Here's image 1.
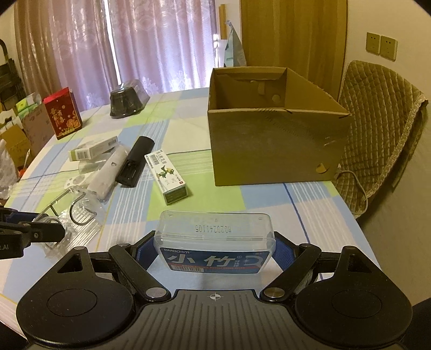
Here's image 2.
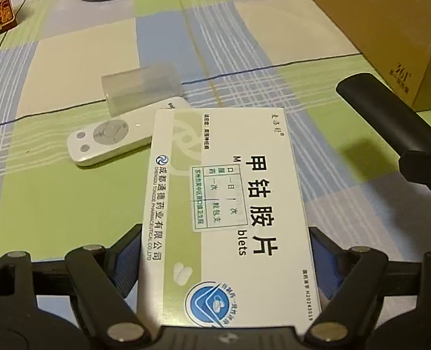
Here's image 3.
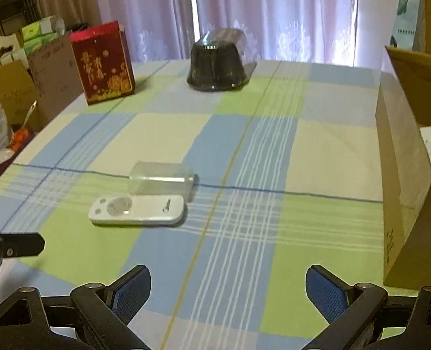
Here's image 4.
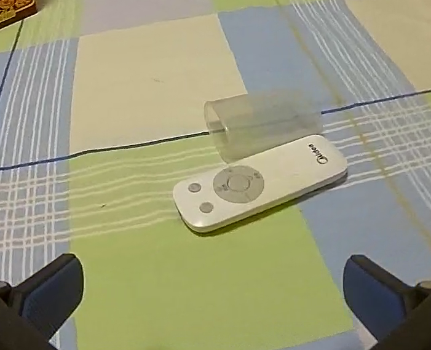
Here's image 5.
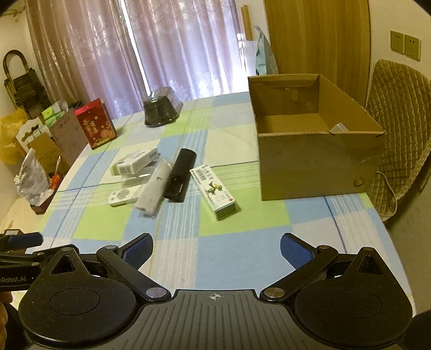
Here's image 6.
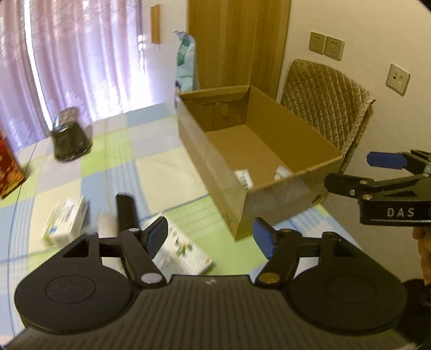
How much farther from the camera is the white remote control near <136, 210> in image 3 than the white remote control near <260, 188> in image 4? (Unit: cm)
5.0 centimetres.
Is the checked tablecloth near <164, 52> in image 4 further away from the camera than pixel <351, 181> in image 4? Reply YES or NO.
YES.
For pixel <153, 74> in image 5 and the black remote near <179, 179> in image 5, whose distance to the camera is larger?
Pixel <153, 74> in image 5.
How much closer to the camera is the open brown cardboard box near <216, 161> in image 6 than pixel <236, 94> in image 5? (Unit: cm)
43.1 centimetres.
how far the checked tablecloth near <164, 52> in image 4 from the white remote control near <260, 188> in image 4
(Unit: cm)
19.2 centimetres.
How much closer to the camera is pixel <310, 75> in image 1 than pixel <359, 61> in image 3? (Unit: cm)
56.6 centimetres.
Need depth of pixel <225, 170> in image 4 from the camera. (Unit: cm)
29.1 centimetres.
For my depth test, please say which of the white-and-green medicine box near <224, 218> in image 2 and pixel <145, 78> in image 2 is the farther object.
Pixel <145, 78> in image 2.
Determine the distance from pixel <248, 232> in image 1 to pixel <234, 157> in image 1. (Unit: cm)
18.2 centimetres.
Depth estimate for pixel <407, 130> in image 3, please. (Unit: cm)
23.1 centimetres.
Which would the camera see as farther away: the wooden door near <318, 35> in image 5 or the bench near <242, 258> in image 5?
The wooden door.
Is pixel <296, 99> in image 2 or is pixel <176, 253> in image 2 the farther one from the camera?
Pixel <296, 99> in image 2.
